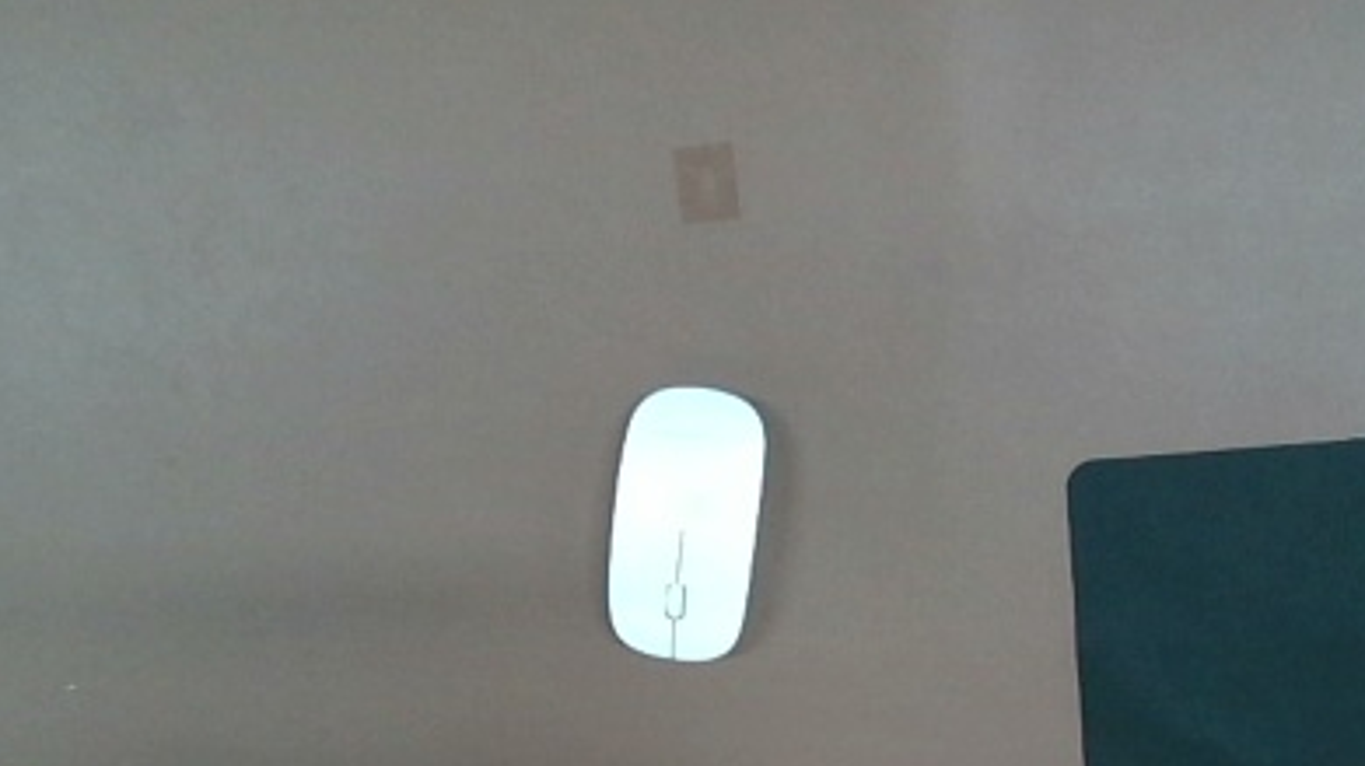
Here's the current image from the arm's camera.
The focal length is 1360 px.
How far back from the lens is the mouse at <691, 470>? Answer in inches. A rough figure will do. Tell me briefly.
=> The camera is separated from the mouse at <691, 470> by 22 in.
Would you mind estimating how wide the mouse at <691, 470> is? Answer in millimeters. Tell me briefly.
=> The breadth of the mouse at <691, 470> is about 59 mm.
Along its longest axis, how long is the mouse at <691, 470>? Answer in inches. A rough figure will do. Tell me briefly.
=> Tip to tip, the mouse at <691, 470> measures about 4 in.
